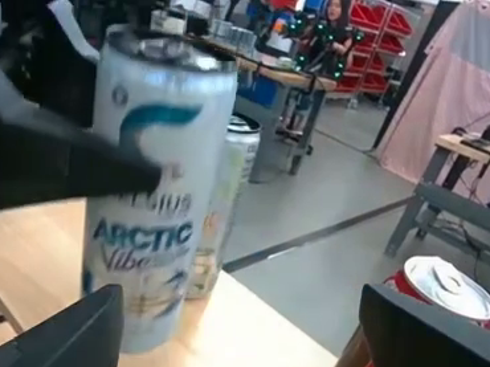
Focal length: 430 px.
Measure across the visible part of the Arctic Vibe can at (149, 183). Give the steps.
True size ≈ 15.3 cm
Edges: (122, 349), (174, 36)
Apparent size = √((174 - 122)² + (349 - 36)²) = 317 px
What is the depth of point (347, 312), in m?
2.194
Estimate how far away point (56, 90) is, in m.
0.213
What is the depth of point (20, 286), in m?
0.338
